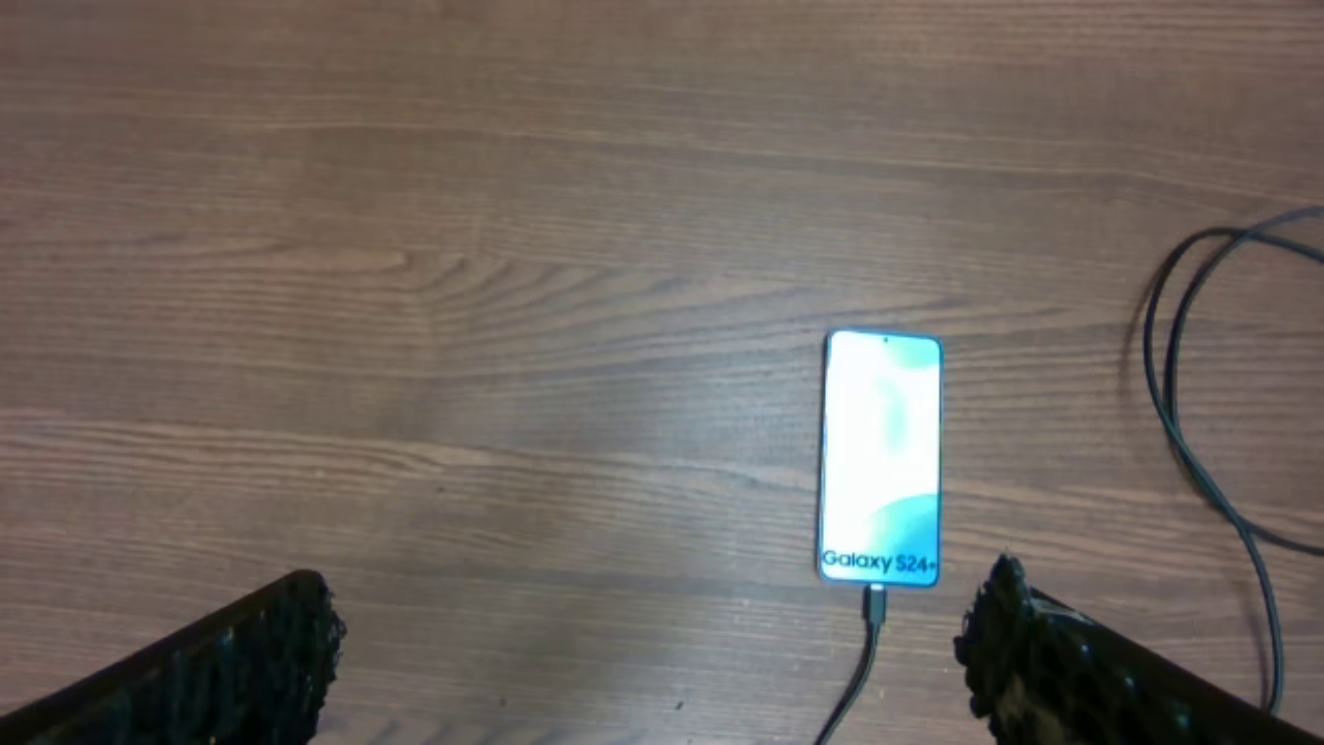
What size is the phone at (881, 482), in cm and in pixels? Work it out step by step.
Actual span ≈ 15.7 cm
Edge pixels: (878, 583), (887, 333)
Apparent span = sqrt((887 - 878)^2 + (583 - 333)^2) = 250 px
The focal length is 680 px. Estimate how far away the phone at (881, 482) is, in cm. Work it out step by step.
Depth = focal length * actual span / apparent span = 680 * 15.7 / 250 = 42.7 cm
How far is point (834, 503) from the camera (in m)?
0.418
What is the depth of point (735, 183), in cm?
45.7
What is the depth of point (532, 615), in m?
0.405
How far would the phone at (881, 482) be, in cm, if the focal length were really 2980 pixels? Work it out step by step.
Depth = focal length * actual span / apparent span = 2980 * 15.7 / 250 = 187.1 cm
